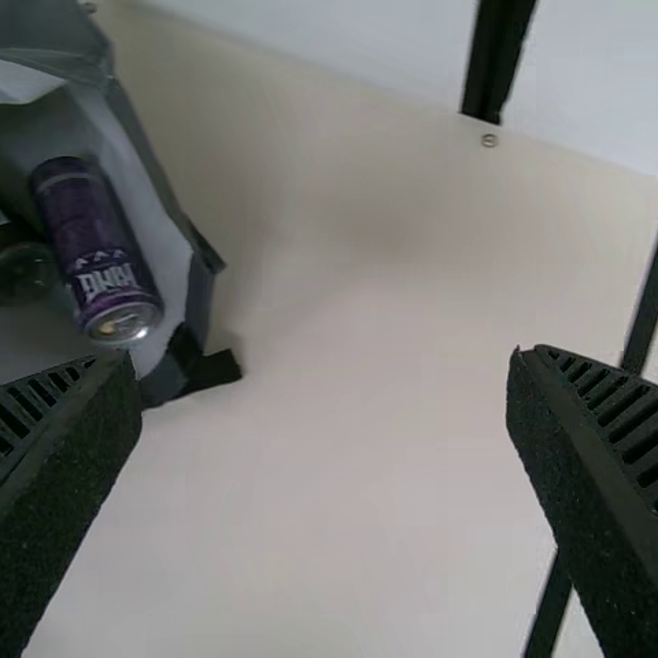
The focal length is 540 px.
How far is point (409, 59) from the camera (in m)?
0.46
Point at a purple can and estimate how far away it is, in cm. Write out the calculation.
Location: (108, 281)
Opposite edges: (59, 265), (128, 234)
Size in the image = sqrt((128 - 59)^2 + (265 - 234)^2) = 76 px
Real size ≈ 5.6 cm
Distance from the camera = focal length * real size / size in the image = 540 * 5.6 / 76 = 39.8 cm
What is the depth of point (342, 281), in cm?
44.2
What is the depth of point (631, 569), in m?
0.06
